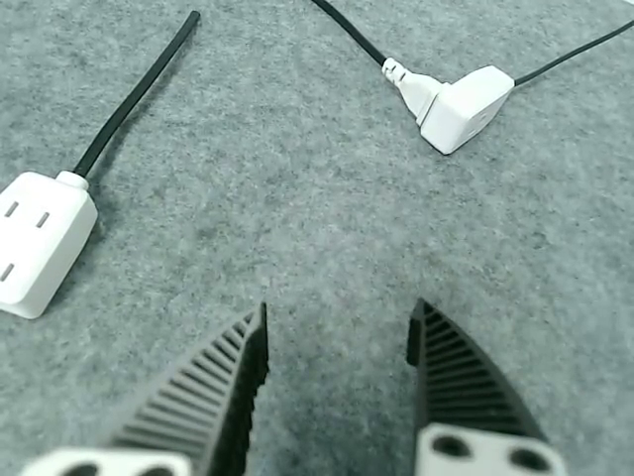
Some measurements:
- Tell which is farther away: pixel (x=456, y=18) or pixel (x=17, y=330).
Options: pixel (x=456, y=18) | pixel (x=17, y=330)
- pixel (x=456, y=18)
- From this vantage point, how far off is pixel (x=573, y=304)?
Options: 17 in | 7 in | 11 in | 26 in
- 7 in
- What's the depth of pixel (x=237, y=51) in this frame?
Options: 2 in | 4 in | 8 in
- 8 in
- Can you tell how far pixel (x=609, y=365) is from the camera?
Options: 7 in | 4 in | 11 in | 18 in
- 7 in
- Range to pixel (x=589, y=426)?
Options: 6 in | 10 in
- 6 in
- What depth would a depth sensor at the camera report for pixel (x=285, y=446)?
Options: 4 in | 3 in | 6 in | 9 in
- 6 in
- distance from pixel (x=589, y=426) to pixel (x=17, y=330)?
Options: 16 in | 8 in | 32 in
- 8 in
